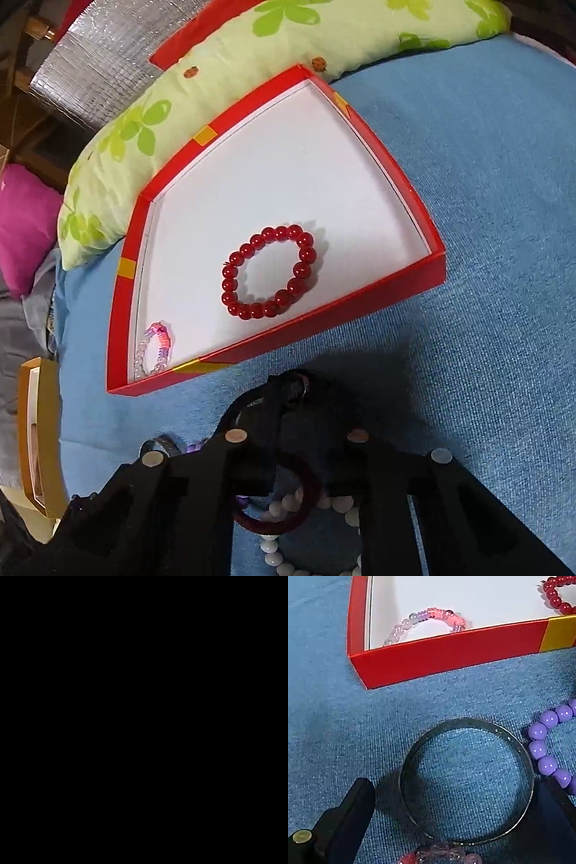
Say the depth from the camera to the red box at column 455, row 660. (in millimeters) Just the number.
155
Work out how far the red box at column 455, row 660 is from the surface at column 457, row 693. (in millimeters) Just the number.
20
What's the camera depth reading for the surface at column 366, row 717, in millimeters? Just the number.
154
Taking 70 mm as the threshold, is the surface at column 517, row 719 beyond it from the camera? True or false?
True
